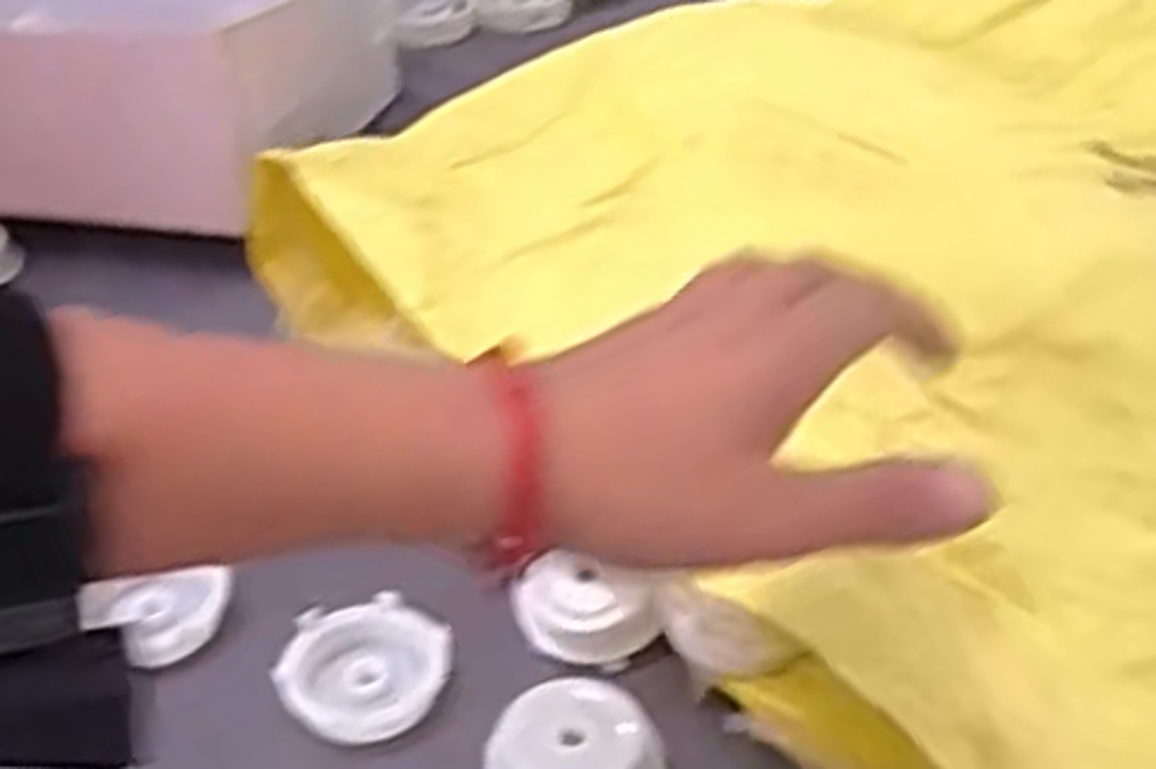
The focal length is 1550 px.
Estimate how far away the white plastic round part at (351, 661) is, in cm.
54.6
